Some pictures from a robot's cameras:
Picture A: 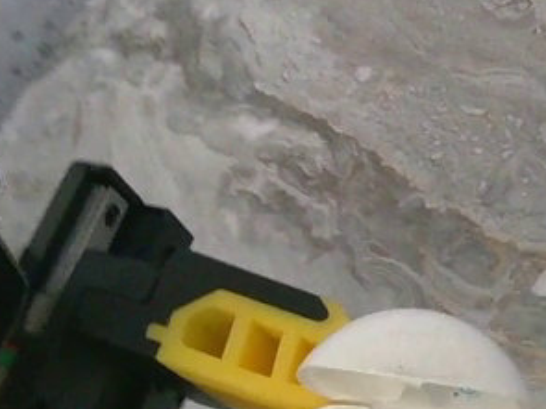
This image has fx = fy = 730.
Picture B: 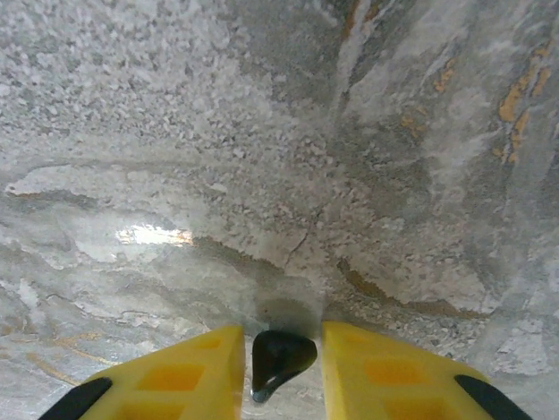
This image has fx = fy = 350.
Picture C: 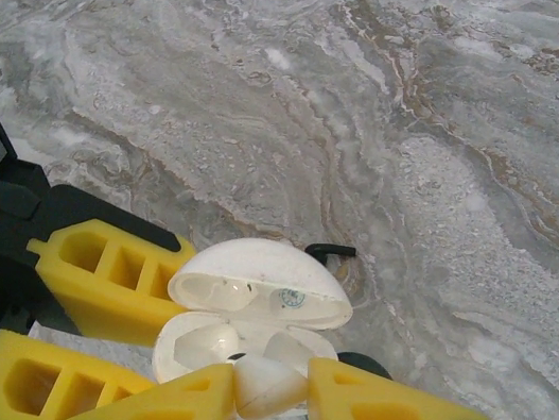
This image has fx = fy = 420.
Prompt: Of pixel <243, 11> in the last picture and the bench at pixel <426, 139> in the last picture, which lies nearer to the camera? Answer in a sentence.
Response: The bench at pixel <426, 139> in the last picture is closer.

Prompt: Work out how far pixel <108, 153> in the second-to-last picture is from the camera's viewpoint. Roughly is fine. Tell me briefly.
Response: About 0.08 metres from the camera.

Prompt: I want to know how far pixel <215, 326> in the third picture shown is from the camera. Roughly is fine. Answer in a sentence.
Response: It's 0.11 metres away.

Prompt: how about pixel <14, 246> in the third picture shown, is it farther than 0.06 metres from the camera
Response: yes

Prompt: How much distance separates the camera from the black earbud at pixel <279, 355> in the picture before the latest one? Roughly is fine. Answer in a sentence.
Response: It's about 0.09 metres away.

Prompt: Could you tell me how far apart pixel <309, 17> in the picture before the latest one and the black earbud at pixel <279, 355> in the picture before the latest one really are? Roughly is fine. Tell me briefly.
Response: About 0.08 metres.

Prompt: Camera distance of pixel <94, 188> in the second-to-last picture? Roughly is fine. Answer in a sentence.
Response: I'd estimate 0.08 metres.

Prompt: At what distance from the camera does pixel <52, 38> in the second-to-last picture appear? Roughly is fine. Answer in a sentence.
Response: I'd say 0.07 metres.

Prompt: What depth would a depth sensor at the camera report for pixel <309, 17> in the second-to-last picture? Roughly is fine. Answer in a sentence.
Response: It's 0.06 metres away.

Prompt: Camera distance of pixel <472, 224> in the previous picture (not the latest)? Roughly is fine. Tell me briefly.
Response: 0.07 metres, roughly.

